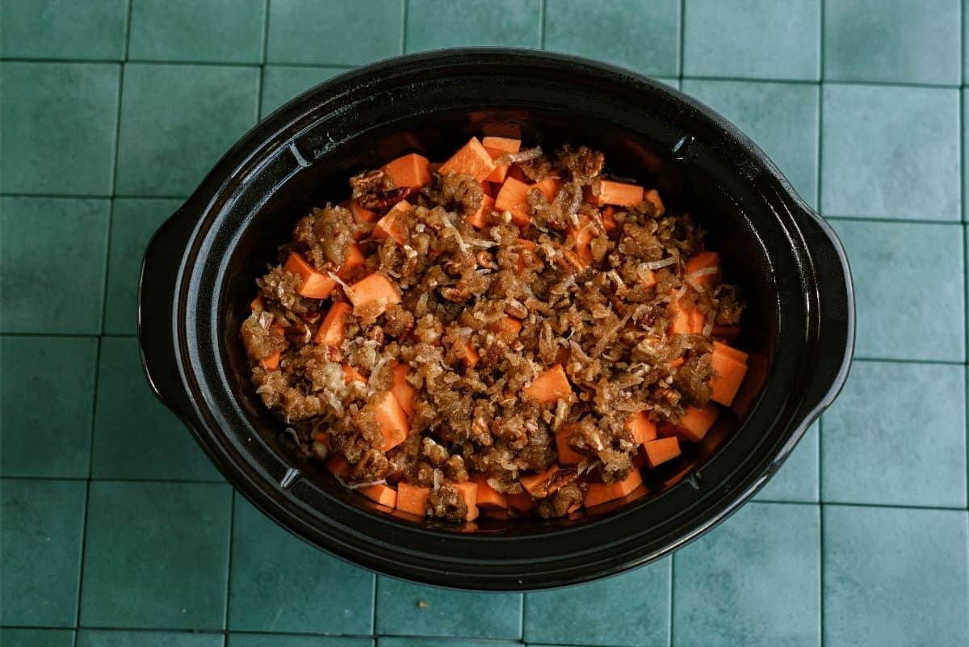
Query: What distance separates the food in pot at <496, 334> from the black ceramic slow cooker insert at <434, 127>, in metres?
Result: Roughly 0.116 m
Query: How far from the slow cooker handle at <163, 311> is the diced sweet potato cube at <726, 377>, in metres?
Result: Roughly 0.295 m
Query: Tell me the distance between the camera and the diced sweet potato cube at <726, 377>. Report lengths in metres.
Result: Roughly 0.656 m
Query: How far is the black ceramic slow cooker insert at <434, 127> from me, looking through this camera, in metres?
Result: Roughly 0.663 m
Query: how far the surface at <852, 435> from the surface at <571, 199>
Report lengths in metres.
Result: Roughly 0.248 m
